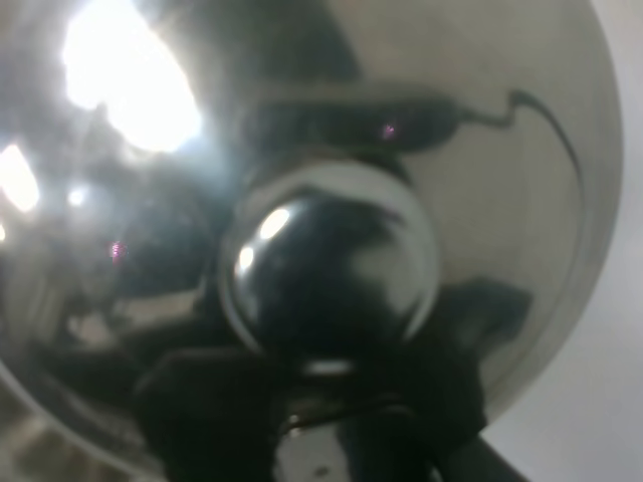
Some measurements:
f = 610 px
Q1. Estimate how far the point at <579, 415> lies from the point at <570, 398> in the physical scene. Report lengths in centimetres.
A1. About 0.9 centimetres.

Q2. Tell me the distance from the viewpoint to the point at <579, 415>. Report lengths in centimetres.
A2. About 27.4 centimetres.

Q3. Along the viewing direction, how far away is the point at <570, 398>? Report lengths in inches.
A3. About 10.8 inches.

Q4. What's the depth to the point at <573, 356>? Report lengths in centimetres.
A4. About 27.5 centimetres.

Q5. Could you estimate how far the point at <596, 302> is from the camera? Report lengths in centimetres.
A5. About 28.0 centimetres.

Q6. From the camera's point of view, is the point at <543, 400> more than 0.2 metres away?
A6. Yes.

